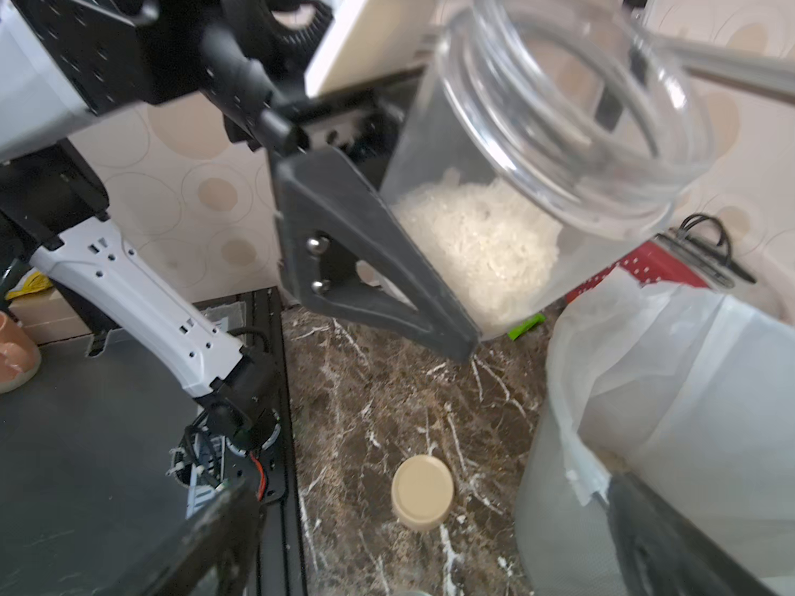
- the beige lid seen at [421, 484] width, estimated: 79mm.
- dist the beige lid seen at [421, 484] to the jar seen at [557, 137]: 476mm.
- the beige lid seen at [421, 484] range from camera: 469mm.
